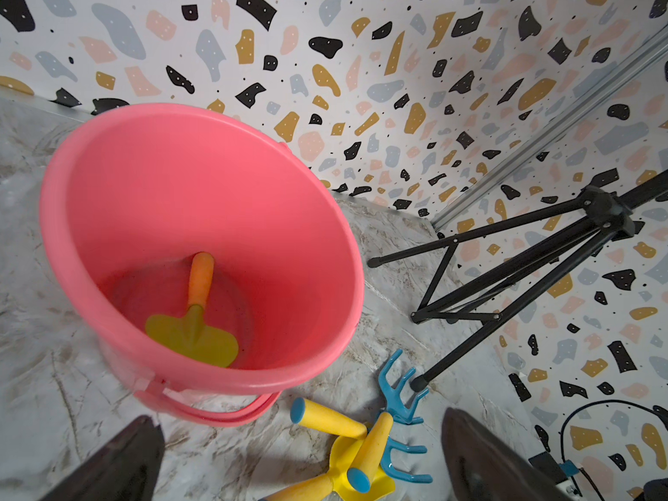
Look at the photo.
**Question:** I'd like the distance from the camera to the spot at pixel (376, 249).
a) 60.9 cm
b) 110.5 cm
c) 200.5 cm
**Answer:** a) 60.9 cm

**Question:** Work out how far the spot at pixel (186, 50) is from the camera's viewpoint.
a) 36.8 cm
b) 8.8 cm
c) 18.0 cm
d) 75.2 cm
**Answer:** a) 36.8 cm

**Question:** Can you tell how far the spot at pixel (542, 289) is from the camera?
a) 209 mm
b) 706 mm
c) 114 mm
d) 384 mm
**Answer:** d) 384 mm

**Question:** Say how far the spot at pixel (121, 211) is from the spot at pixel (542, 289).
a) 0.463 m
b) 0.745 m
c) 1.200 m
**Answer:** a) 0.463 m

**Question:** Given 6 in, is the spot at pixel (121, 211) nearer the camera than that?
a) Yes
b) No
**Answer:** b) No

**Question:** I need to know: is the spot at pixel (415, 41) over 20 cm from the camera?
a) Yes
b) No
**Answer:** a) Yes

